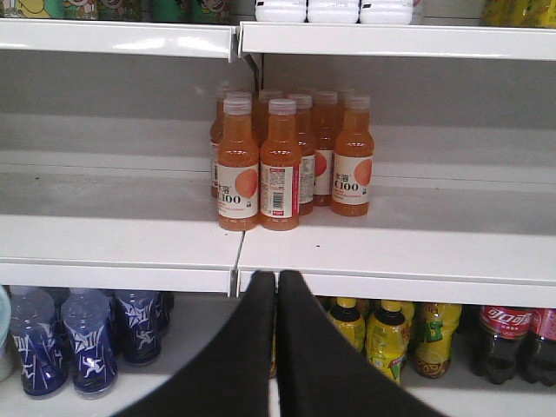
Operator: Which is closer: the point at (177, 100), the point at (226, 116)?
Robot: point at (226, 116)
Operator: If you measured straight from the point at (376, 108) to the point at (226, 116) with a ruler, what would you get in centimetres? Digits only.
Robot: 33.9
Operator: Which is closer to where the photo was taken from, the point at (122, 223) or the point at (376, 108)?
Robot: point at (122, 223)
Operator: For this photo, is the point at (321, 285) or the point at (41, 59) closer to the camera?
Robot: point at (321, 285)
